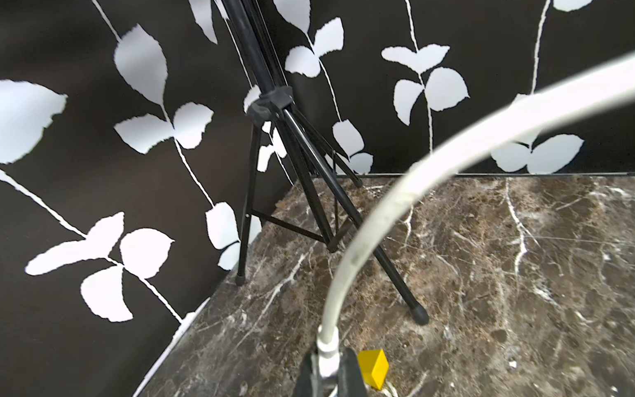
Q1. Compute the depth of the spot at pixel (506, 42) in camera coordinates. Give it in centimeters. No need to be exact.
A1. That's 44 cm.

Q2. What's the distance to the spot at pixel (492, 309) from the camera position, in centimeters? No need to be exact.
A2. The camera is 34 cm from the spot at pixel (492, 309).

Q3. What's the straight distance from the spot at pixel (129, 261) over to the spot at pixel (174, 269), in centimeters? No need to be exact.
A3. About 8 cm.

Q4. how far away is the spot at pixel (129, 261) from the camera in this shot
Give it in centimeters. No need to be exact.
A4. Depth: 44 cm.

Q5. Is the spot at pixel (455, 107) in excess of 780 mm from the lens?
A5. No

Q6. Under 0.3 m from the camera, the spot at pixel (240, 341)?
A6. No

